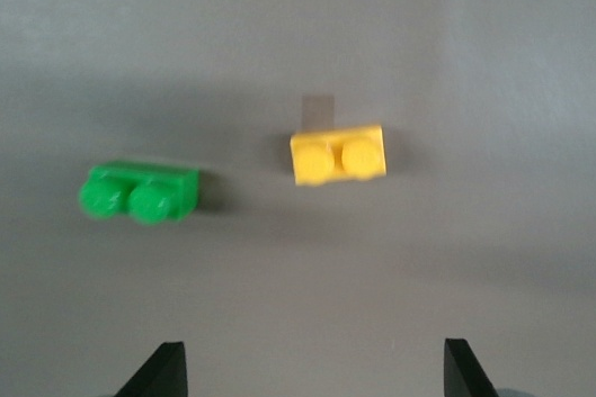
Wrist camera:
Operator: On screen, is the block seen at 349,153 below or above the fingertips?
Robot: above
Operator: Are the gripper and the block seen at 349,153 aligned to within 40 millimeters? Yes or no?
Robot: no
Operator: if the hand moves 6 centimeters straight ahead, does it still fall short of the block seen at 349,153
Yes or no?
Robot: yes
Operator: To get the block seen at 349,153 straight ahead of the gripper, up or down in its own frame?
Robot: up
